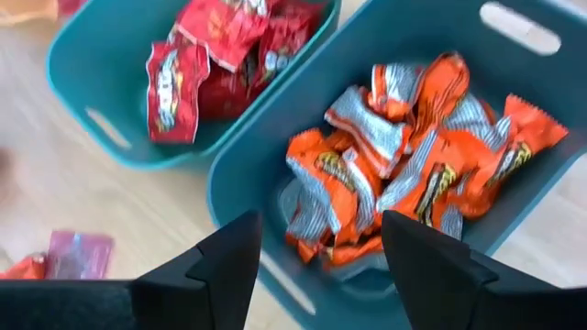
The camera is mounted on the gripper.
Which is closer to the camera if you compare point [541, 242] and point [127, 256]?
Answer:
point [541, 242]
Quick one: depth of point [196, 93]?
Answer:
8.2 inches
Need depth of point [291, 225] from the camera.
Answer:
8.2 inches
